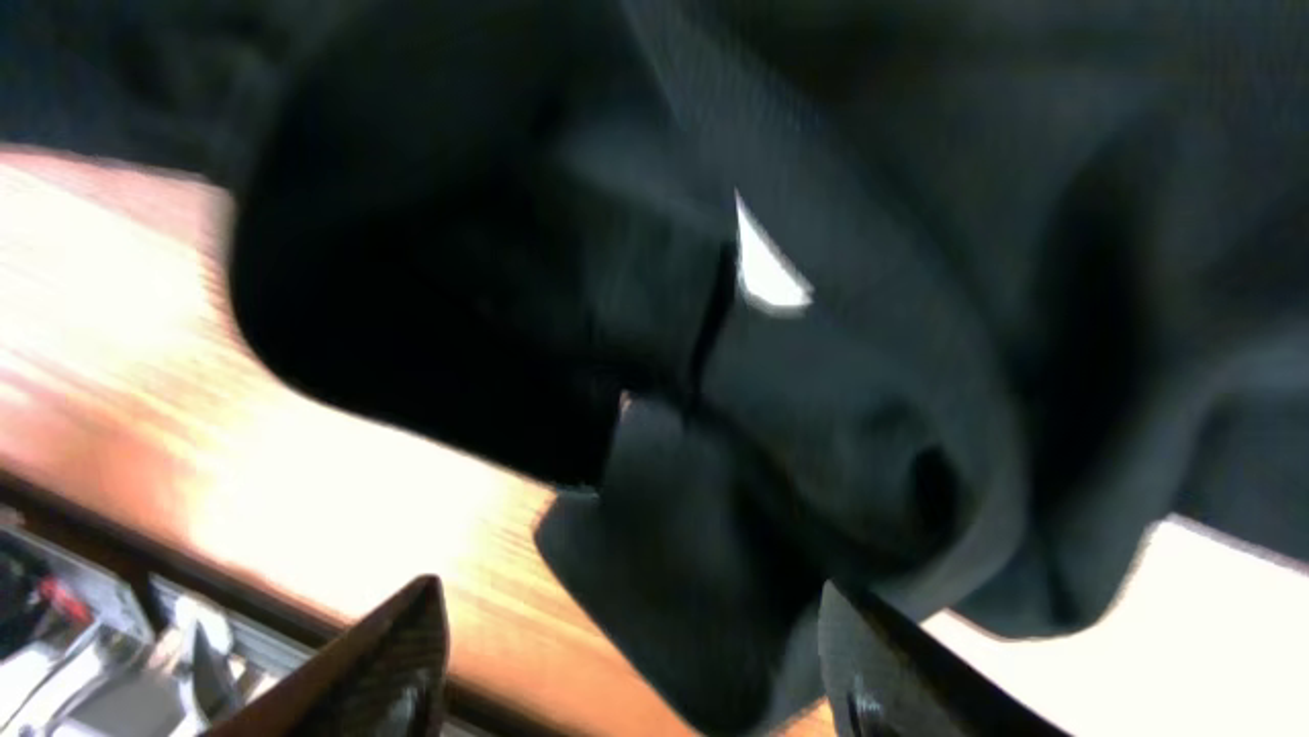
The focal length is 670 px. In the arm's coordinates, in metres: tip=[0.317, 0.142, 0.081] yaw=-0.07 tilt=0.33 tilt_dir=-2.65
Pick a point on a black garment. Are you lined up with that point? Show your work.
Black garment: pixel (1015, 170)
Going straight down, the gripper lands at: (751, 307)
Offset right in the picture: about 0.050 m
Offset up in the picture: about 0.040 m
Picture right, in the arm's axes = (cos(yaw), sin(yaw)) = (cos(-0.07), sin(-0.07)) = (0.998, -0.070)
Picture up, in the arm's axes = (-sin(yaw), cos(yaw)) = (0.070, 0.998)
Move = offset right * picture right + offset up * picture up = 0.050 * (0.998, -0.070) + 0.040 * (0.070, 0.998) = (0.053, 0.036) m
Target = tip + move = (0.317, 0.142) + (0.053, 0.036) = (0.370, 0.178) m
Distance to move = sqrt(0.053^2 + 0.036^2) = 0.064 m
Lined up (within 0.02 m)? 0.064 >= 0.02, so no
